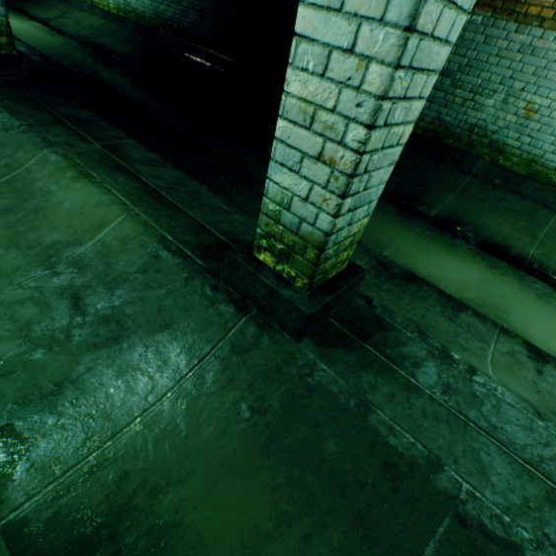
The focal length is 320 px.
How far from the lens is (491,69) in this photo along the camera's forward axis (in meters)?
4.73

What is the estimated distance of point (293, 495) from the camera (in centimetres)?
134

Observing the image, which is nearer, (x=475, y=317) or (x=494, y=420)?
(x=494, y=420)

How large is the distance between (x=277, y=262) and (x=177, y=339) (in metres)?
0.71

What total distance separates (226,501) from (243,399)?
1.42 feet

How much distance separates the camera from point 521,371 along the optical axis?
2405mm

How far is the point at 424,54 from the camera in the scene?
1.16 m

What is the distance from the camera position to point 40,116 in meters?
3.29

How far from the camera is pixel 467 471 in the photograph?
138cm

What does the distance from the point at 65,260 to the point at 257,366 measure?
60.8 inches

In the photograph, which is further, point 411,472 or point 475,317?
point 475,317

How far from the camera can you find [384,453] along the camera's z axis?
4.53 ft

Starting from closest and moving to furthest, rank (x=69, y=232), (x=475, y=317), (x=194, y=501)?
(x=194, y=501)
(x=69, y=232)
(x=475, y=317)

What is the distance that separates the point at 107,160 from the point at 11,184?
0.78 meters

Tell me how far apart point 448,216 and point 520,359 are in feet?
8.50

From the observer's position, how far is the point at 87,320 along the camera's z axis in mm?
1853

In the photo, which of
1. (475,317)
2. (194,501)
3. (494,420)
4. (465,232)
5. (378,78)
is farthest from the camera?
(465,232)

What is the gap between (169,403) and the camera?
1.57 metres

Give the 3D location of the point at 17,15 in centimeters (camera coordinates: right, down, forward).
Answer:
(-824, -826, 1007)

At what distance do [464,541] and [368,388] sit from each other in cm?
66

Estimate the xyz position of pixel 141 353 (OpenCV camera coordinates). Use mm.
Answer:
(-762, 424, 1726)

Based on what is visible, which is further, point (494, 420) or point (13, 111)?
point (13, 111)

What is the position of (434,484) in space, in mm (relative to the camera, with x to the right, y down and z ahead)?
(652, 862, 1307)
